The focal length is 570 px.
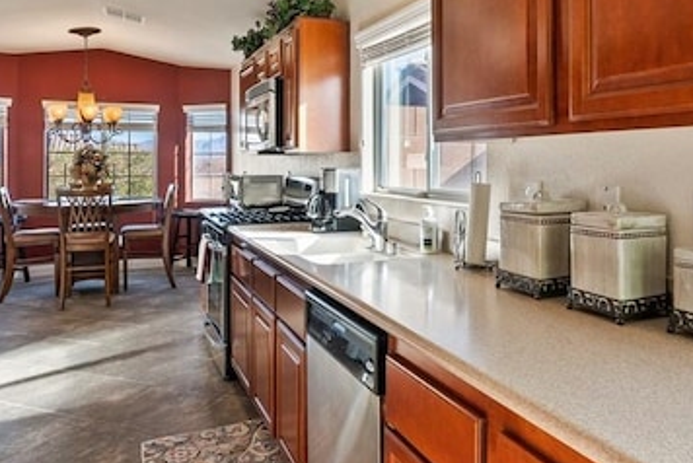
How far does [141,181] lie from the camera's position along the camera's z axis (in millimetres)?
7536

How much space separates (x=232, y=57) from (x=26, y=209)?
9.11 ft

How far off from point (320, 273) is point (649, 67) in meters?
1.22

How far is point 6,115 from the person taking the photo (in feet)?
22.7

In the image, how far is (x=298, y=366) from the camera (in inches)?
84.2

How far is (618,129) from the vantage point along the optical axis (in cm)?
112

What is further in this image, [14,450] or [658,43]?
[14,450]

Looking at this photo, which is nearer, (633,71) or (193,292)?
(633,71)

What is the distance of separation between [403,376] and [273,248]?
1.33m

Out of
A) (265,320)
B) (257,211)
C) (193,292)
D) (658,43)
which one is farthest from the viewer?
(193,292)

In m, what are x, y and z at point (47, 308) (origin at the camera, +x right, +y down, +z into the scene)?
(-2.67, 0.66, 5.57)

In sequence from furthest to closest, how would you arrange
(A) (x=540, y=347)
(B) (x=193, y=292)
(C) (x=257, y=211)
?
(B) (x=193, y=292)
(C) (x=257, y=211)
(A) (x=540, y=347)

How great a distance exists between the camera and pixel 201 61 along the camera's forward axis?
23.9ft

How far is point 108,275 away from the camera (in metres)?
5.60

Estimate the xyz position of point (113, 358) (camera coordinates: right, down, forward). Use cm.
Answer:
(-153, 82, 410)

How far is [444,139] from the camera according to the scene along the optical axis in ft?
5.74

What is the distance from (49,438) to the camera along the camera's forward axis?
9.75 ft

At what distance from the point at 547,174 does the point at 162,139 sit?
6.55 meters

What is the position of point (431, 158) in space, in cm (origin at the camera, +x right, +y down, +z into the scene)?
(41, -35, 264)

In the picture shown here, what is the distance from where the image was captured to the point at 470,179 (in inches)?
92.1

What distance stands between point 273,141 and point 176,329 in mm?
1830

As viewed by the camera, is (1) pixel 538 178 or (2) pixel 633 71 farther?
(1) pixel 538 178

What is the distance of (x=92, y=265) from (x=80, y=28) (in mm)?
2444
